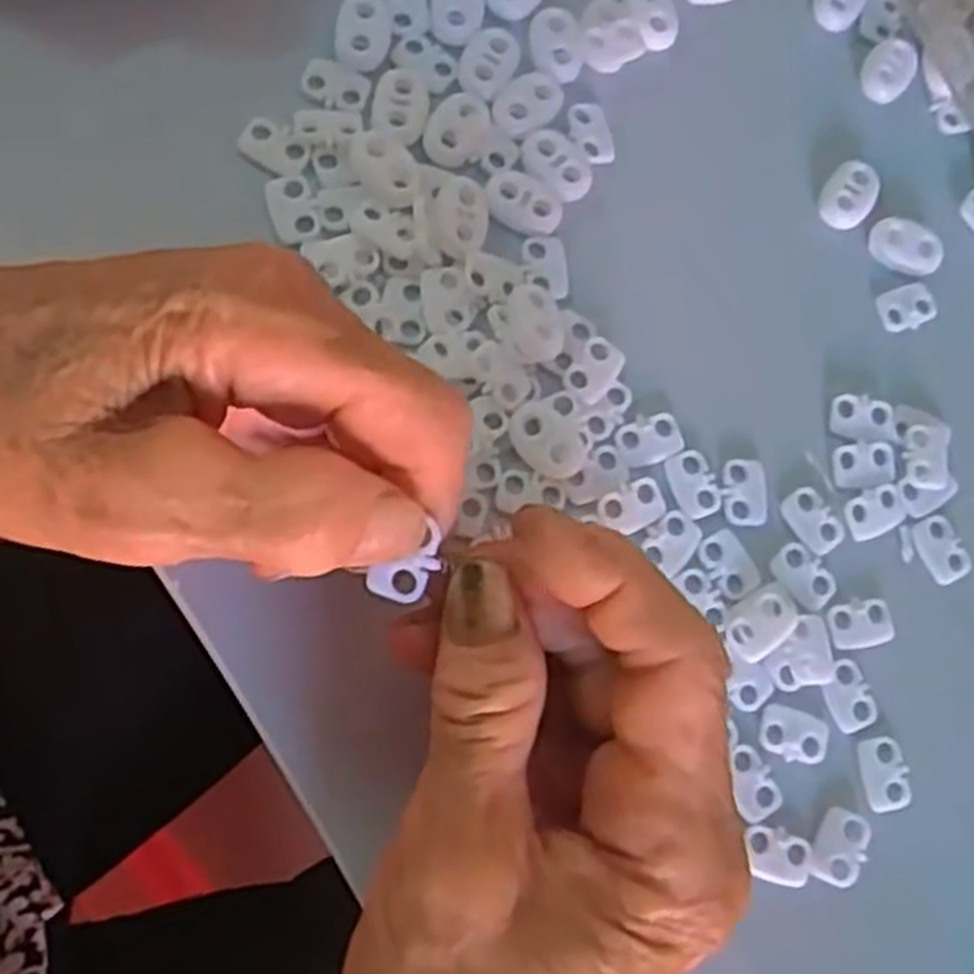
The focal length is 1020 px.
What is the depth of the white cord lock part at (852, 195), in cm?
30.1
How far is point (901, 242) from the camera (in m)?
0.298
